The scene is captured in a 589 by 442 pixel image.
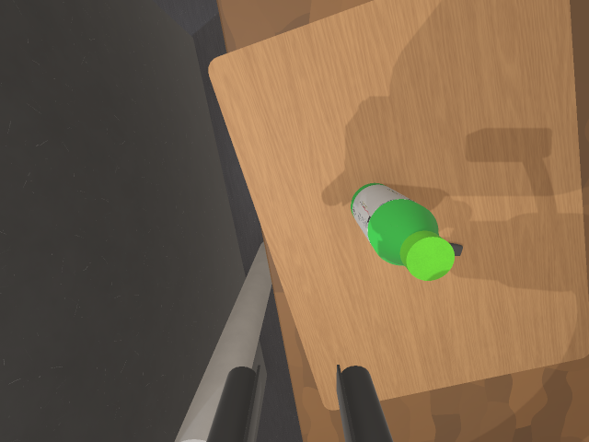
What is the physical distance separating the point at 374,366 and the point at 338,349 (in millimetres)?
57

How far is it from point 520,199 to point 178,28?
3.544 ft

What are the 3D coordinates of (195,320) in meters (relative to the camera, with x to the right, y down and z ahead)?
(-0.265, 0.267, 0.787)

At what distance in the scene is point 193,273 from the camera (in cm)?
81.7

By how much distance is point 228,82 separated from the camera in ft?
1.03

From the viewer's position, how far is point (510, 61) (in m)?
0.30

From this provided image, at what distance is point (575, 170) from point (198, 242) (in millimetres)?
823

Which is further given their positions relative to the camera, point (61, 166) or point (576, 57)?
point (61, 166)

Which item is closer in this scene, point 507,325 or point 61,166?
point 507,325

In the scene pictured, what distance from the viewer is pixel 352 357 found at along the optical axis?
0.40m

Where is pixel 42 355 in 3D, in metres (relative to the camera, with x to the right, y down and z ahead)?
(-0.312, 0.167, 0.364)

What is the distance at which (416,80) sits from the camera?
0.31 meters

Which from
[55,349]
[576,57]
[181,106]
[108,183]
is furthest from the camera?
[181,106]

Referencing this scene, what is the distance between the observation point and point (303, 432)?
438 mm

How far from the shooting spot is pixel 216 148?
1.19 m

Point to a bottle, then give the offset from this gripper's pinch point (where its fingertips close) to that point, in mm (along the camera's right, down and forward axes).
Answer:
[402,231], offset (74, -63, 74)

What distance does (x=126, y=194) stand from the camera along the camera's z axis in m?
0.57

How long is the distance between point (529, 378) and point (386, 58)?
45.3 cm
